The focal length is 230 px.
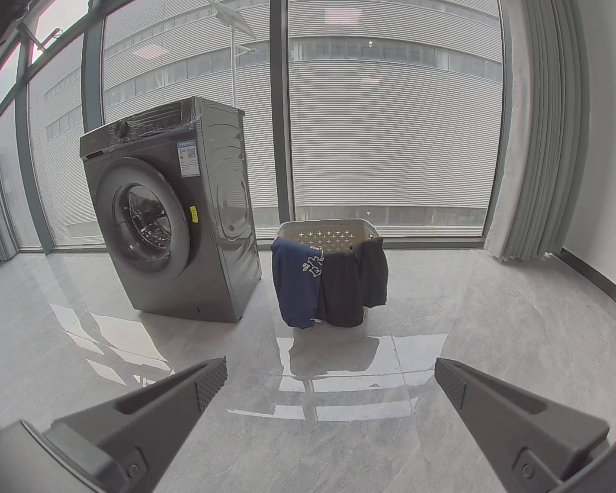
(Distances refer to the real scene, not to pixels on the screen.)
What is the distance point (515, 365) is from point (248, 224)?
1.24 metres

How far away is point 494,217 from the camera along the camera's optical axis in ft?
3.89

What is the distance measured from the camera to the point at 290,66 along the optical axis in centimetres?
110.6

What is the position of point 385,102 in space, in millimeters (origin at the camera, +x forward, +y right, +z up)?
(1154, 447, 862)

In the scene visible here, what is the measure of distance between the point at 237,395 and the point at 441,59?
194.6cm

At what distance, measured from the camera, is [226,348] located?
2.566ft

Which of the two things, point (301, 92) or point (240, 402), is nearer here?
point (240, 402)

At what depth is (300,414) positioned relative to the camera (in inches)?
21.49

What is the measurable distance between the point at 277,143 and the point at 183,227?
28.90 inches

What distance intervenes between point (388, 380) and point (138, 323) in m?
1.08

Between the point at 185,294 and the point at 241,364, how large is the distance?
1.187 feet

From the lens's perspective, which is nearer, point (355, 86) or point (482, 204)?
point (355, 86)

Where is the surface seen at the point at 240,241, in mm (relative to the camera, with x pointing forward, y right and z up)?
(927, -283, 21)

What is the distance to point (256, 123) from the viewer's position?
1.24 meters

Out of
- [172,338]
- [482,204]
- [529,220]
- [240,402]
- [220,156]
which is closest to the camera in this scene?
[240,402]

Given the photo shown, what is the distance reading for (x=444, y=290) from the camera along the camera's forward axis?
1004 mm

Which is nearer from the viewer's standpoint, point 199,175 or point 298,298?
point 199,175

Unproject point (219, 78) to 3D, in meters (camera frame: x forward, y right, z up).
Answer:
(1.123, -0.548, 1.009)

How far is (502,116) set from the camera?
1064mm

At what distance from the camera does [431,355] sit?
0.68 meters

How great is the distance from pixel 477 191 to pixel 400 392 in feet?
4.77

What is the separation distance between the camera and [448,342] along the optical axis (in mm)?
715

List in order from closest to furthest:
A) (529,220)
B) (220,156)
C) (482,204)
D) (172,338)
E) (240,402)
(240,402), (220,156), (172,338), (529,220), (482,204)
